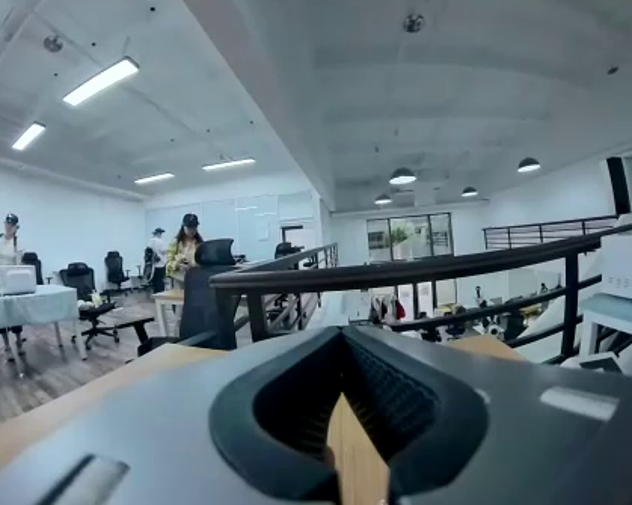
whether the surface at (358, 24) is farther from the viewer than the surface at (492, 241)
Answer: Nope.
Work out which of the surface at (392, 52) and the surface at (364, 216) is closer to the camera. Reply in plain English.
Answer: The nearer to the camera, of the surface at (392, 52) and the surface at (364, 216), is the surface at (392, 52).
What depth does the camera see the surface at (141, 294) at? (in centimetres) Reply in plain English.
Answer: In this image, the depth of the surface at (141, 294) is roughly 560 cm.
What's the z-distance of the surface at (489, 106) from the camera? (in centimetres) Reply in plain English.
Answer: The distance from the camera to the surface at (489, 106) is 329 cm.
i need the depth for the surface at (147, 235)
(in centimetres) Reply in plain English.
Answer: The surface at (147, 235) is at a depth of 571 cm.
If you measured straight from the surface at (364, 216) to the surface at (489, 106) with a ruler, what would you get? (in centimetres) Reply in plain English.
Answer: The 3D distance between the surface at (364, 216) and the surface at (489, 106) comes to 442 cm.
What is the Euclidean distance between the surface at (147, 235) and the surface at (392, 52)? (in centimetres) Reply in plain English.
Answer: A string stretched from the surface at (147, 235) to the surface at (392, 52) would measure 712 cm.
